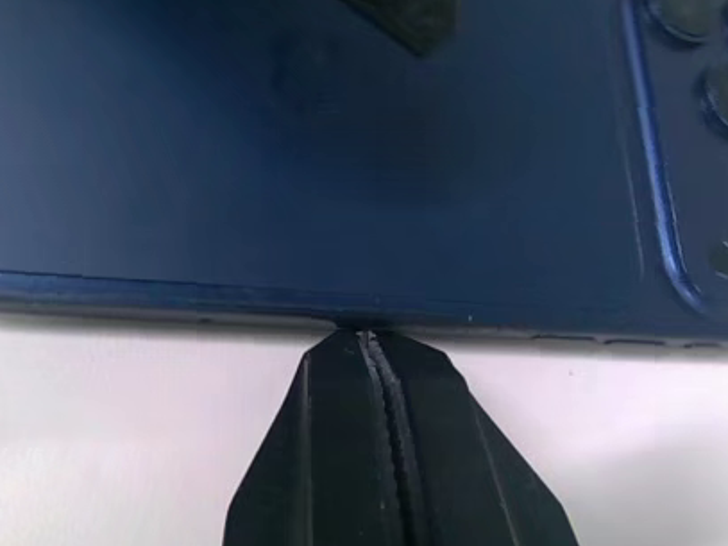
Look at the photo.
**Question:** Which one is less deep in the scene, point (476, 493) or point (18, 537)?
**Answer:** point (476, 493)

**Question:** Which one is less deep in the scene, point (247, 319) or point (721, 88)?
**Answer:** point (247, 319)

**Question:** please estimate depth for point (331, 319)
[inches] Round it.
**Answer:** 4

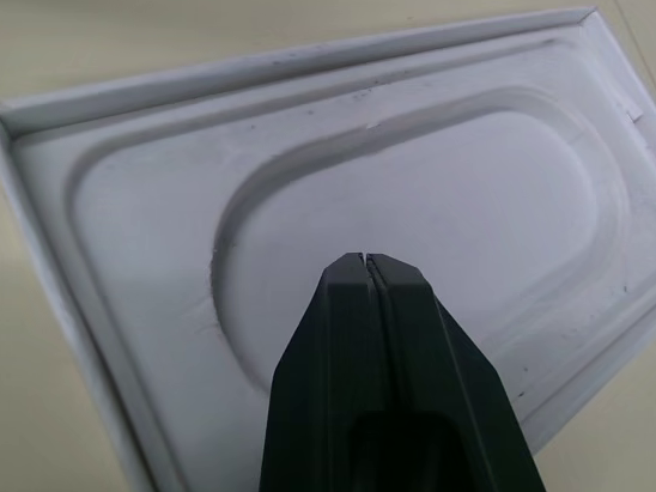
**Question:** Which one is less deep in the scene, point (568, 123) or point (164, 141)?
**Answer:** point (164, 141)

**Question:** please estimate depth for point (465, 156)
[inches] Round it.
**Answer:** 5

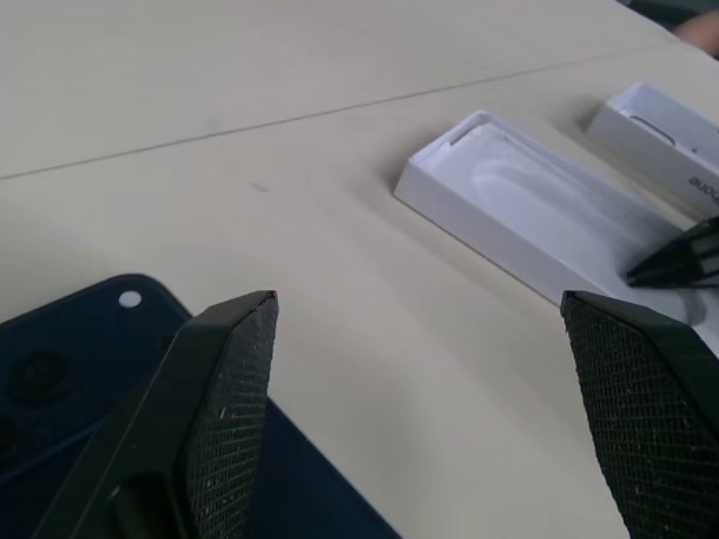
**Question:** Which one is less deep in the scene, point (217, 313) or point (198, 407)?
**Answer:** point (198, 407)

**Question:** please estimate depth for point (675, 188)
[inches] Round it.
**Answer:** 15

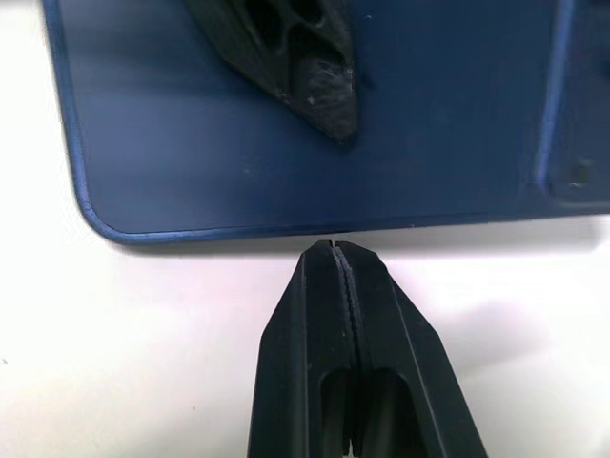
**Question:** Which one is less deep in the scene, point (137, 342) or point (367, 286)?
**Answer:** point (367, 286)

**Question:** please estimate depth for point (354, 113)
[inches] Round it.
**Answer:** 4

